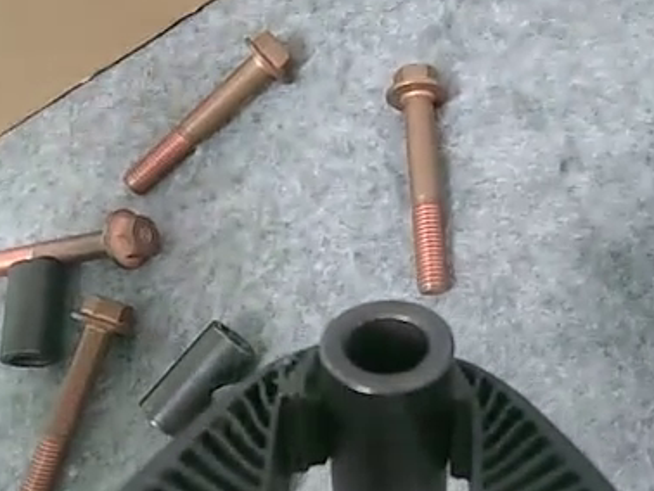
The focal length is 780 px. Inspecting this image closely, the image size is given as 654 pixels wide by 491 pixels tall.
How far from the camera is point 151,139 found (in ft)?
0.969

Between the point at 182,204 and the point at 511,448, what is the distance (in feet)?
0.638

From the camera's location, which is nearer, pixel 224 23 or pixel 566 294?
pixel 566 294

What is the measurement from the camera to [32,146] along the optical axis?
31.5 cm

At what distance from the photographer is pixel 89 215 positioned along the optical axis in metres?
0.293

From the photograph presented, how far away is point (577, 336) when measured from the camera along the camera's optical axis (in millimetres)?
214

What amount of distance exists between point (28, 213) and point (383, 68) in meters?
0.142

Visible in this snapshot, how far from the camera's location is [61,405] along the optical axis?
0.259m

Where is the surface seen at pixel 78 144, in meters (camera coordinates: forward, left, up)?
(0.307, 0.092, 0.038)

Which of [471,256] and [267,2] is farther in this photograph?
[267,2]

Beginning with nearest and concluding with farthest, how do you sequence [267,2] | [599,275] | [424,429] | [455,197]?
[424,429] < [599,275] < [455,197] < [267,2]

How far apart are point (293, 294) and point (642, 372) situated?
0.354 ft

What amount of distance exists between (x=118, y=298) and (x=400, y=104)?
0.116 metres

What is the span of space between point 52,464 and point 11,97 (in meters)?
0.133

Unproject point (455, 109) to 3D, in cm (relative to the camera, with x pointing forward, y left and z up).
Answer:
(25.2, -4.2, 4.4)

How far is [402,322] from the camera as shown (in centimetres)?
12.2

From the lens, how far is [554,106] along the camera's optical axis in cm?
23.9

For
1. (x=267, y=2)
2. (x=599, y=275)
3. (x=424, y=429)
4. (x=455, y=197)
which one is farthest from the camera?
(x=267, y=2)

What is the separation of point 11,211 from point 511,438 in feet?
0.816

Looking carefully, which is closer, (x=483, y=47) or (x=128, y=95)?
(x=483, y=47)

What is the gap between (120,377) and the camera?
0.871 ft

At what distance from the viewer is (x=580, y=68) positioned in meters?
0.241

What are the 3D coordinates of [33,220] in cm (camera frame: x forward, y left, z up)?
(30.2, 10.7, 0.9)
